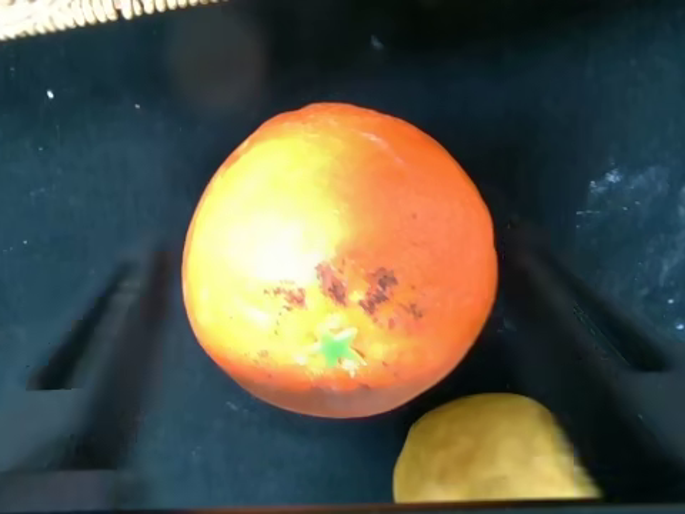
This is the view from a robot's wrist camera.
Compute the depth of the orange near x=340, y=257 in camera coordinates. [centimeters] 7.7 cm
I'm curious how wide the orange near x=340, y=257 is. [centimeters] 6.2 cm
